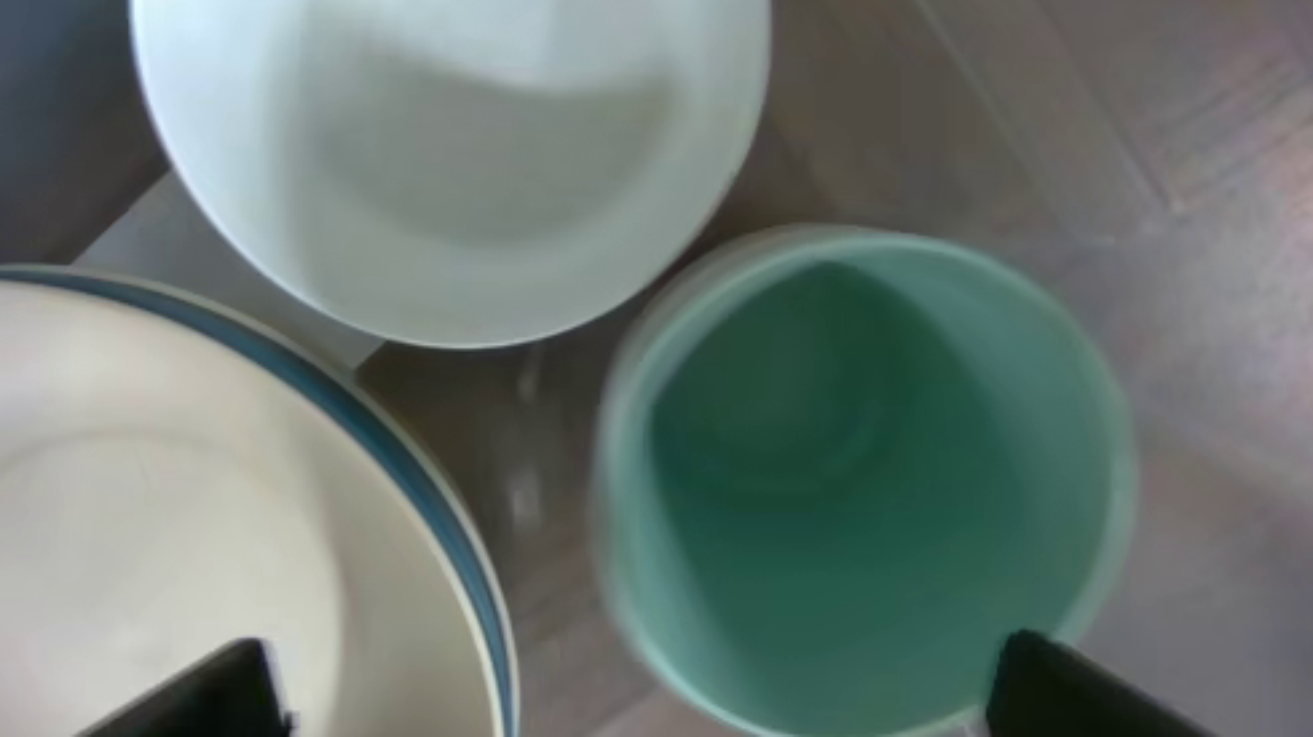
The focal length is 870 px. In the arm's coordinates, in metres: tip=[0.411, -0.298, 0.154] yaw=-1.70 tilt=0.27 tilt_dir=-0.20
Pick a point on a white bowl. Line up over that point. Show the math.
White bowl: pixel (456, 65)
Where the gripper would land: (635, 537)
Gap right in the image: about -0.043 m
Gap up in the image: about 0.083 m
Image right, in the arm's axes = (cos(yaw), sin(yaw)) = (cos(-1.70), sin(-1.70)) = (-0.129, -0.992)
Image up, in the arm's axes = (-sin(yaw), cos(yaw)) = (0.992, -0.129)
Move = gap right * image right + gap up * image up = -0.043 * (-0.129, -0.992) + 0.083 * (0.992, -0.129) = (0.088, 0.032) m
New position = tip + move = (0.411, -0.298) + (0.088, 0.032) = (0.499, -0.266) m
Distance to move = sqrt(0.088^2 + 0.032^2) = 0.094 m
Already lined up (within 0.02 m)? 0.094 >= 0.02, so no
